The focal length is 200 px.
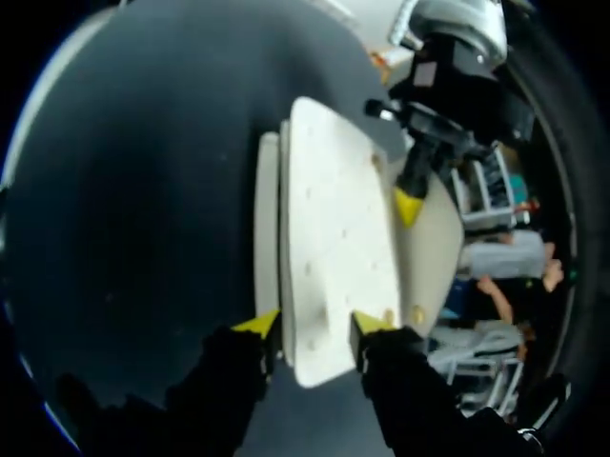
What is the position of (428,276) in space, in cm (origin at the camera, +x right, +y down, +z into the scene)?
(10.3, 3.6, 16.0)

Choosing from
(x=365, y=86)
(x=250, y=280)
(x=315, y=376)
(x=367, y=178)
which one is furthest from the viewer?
(x=365, y=86)

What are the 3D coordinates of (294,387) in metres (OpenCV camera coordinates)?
(-0.018, 0.143, 0.154)

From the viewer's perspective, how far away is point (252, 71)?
0.164 metres

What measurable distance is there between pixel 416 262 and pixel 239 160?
18.5cm

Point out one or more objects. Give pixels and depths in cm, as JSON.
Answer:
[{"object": "bag", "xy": [335, 228], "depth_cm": 14.2}]

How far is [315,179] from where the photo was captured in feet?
0.449

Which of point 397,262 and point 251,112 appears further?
point 397,262

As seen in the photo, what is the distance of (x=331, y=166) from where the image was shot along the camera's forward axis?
14.8cm

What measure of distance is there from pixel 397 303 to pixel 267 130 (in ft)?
0.707

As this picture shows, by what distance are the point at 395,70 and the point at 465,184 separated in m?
1.948

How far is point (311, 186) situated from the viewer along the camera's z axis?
133 millimetres

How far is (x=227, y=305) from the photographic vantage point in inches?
5.12

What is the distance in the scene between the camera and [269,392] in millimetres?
135

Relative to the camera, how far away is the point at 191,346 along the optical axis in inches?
4.13

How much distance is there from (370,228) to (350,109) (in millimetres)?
237

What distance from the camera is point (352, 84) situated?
32.0cm

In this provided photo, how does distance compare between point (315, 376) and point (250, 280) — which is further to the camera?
point (250, 280)
